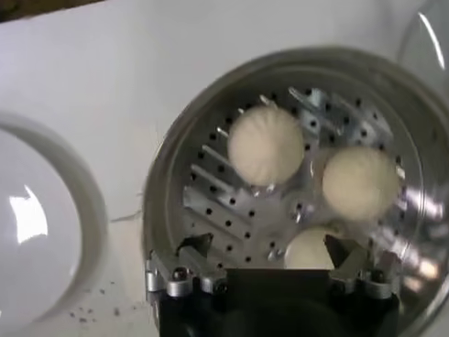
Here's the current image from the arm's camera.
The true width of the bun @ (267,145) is 3.0in.
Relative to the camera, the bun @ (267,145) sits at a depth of 10.6in.
